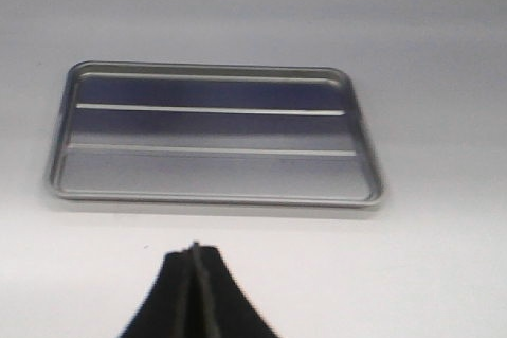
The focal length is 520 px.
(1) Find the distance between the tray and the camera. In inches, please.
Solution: 15.8
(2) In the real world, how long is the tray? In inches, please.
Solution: 9.3
